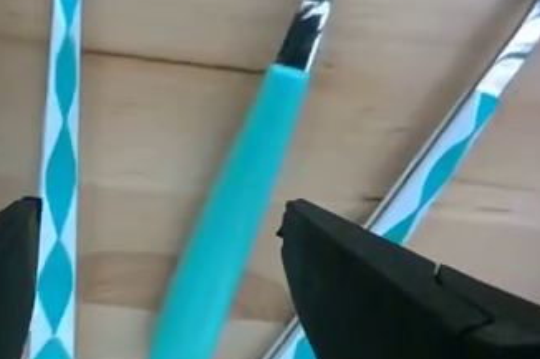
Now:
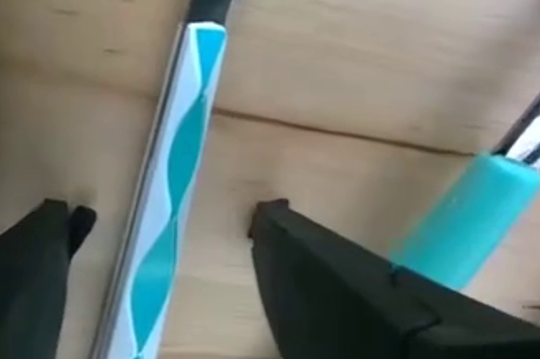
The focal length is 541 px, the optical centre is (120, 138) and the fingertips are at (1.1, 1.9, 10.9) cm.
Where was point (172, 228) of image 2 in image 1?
[66, 136]
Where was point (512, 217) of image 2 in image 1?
[294, 108]
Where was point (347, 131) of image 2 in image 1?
[183, 60]
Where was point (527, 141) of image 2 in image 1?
[293, 53]
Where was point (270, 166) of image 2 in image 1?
[136, 90]
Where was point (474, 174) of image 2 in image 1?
[268, 82]
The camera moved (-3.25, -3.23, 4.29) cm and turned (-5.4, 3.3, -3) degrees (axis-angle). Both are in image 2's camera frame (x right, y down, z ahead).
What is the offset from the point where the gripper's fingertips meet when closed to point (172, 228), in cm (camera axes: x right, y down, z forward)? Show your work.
Same point in image 1: (66, 136)
Lens distortion: small
With the camera's turn undone = (66, 136) rotated by (5.4, -3.3, 3) degrees = (35, 81)
Parallax in y = 81 − 228 = -147 px
Pixels from centre = 81 − 138 = -57 px
Depth = (focal length × move down − pixels from centre × move ahead) ÷ parallax = (541 × (-3.23) − (-57) × 4.29) ÷ (-147) = (-1747.43 − (-244.53)) ÷ (-147) = -1502.9 ÷ (-147) = 10.2 cm
Right of the camera = (x − centre x) × depth ÷ focal length = (172 − 120) × 10.2 ÷ 541 = 1.0 cm
Down from the camera = (y − centre y) × depth ÷ focal length = (228 − 138) × 10.2 ÷ 541 = 1.7 cm
Offset = (right, down, depth) − fingertips = (1.0, 1.7, 10.2) − (1.1, 1.9, 10.9) = (-0.1, -0.2, -0.7) cm
Between the fingers? yes
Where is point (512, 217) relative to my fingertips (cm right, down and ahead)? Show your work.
Same point in image 1: (294, 108)
Lens distortion: small
With the camera's turn undone = (294, 108) rotated by (5.4, -3.3, 3) degrees = (264, 66)
Parallax in x = 264 − 512 = -248 px
Pixels from centre = 264 − 120 = 144 px
Depth = (focal length × move right − pixels from centre × move ahead) ÷ parallax = (541 × (-3.25) − 144 × 4.29) ÷ (-248) = (-1758.25 − 617.76) ÷ (-248) = -2376.01 ÷ (-248) = 9.6 cm
Right of the camera = (x − centre x) × depth ÷ focal length = (512 − 120) × 9.6 ÷ 541 = 7.0 cm
Down from the camera = (y − centre y) × depth ÷ focal length = (217 − 138) × 9.6 ÷ 541 = 1.4 cm
Offset = (right, down, depth) − fingertips = (7.0, 1.4, 9.6) − (1.1, 1.9, 10.9) = (5.9, -0.5, -1.3) cm
Between the fingers? no
